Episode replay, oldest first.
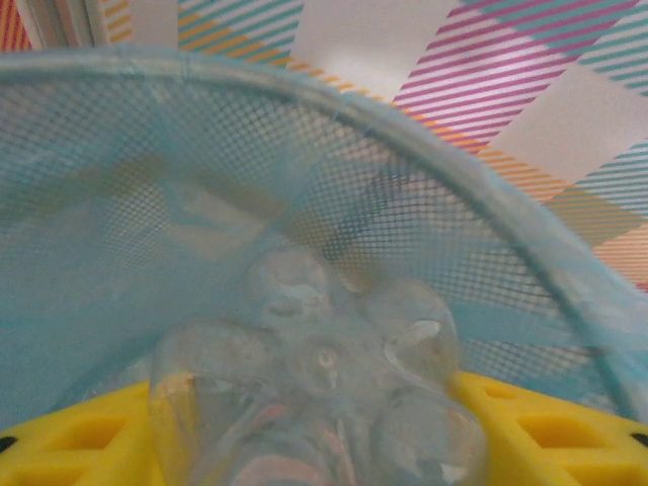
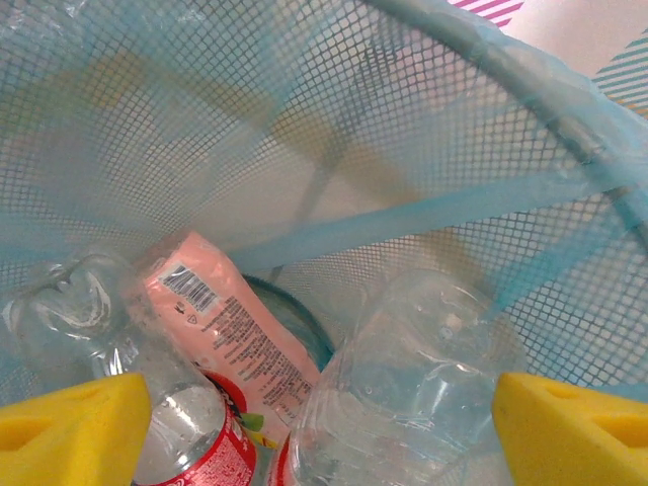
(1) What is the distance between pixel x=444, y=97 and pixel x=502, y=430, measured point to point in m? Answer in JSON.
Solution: {"answer_m": 0.102}
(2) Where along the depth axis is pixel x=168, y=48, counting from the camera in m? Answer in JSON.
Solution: {"answer_m": 0.137}
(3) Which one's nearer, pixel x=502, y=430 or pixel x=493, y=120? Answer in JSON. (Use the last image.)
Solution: {"answer": "pixel x=502, y=430"}
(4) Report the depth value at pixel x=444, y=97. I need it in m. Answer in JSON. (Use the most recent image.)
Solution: {"answer_m": 0.134}
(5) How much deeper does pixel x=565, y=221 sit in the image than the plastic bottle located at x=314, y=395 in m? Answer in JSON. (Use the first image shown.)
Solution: {"answer_m": 0.316}
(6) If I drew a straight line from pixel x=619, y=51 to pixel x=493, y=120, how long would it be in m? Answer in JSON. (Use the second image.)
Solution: {"answer_m": 0.253}
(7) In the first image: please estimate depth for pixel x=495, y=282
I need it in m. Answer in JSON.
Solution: {"answer_m": 0.142}
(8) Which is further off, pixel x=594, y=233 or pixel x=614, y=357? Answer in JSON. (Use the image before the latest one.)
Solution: {"answer": "pixel x=594, y=233"}
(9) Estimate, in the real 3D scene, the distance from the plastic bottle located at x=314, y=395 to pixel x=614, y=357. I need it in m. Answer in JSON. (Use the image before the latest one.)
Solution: {"answer_m": 0.105}
